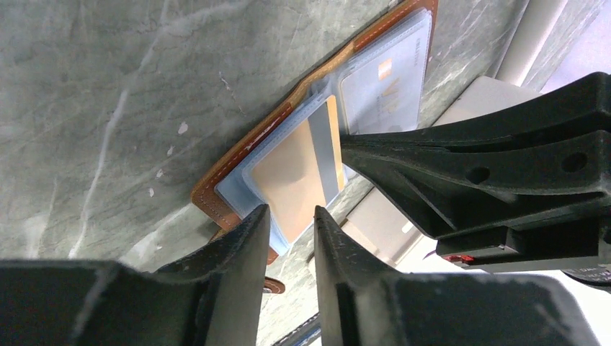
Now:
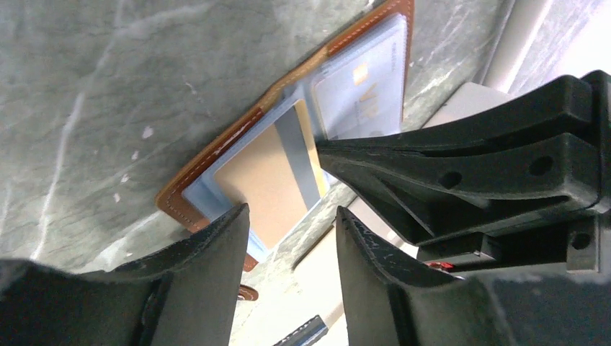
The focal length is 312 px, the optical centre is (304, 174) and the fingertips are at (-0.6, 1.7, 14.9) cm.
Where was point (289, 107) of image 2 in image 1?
[321, 102]
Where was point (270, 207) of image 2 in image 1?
[293, 202]
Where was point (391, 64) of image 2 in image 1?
[414, 59]
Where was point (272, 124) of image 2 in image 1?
[306, 120]
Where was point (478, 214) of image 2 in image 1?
[504, 209]
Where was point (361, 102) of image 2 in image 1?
[383, 97]
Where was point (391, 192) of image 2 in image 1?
[414, 187]
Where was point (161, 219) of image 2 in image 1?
[190, 213]
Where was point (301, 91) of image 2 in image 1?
[329, 87]
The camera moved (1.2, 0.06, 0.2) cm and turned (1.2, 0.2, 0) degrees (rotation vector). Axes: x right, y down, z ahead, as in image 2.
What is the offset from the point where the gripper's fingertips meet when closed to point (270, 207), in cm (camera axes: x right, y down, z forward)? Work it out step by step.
In image 1: (293, 202)
Lens distortion: small
Without the rotation = (293, 202) rotated by (-1.2, -0.2, 0) degrees = (292, 209)
Parallax in x = 292 - 270 = 22 px
Pixels from centre = 292 - 304 = -12 px
Depth = (focal length × move right - pixels from centre × move ahead) / parallax = (312 × 1.2 - (-12) × 0.2) / 22 = (374.4 - (-2.4)) / 22 = 376.8 / 22 = 17.1 cm
Right of the camera = (x - centre x) × depth / focal length = (270 - 304) × 17.1 / 312 = -1.9 cm
Down from the camera = (y - centre y) × depth / focal length = (207 - 174) × 17.1 / 312 = 1.8 cm
Offset = (right, down, depth) - fingertips = (-1.9, 1.8, 17.1) - (-0.6, 1.7, 14.9) = (-1.3, 0.1, 2.2) cm
Between the fingers? maybe
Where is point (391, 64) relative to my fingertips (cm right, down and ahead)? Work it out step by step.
In image 1: (414, 59)
Lens distortion: small
Without the rotation = (414, 59) rotated by (-1.2, -0.2, 0) degrees = (412, 67)
Parallax in x = 412 - 391 = 21 px
Pixels from centre = 412 - 304 = 108 px
Depth = (focal length × move right - pixels from centre × move ahead) / parallax = (312 × 1.2 - 108 × 0.2) / 21 = (374.4 - 21.6) / 21 = 352.8 / 21 = 16.8 cm
Right of the camera = (x - centre x) × depth / focal length = (391 - 304) × 16.8 / 312 = 4.7 cm
Down from the camera = (y - centre y) × depth / focal length = (64 - 174) × 16.8 / 312 = -5.9 cm
Offset = (right, down, depth) - fingertips = (4.7, -5.9, 16.8) - (-0.6, 1.7, 14.9) = (5.3, -7.6, 1.9) cm
Between the fingers? no
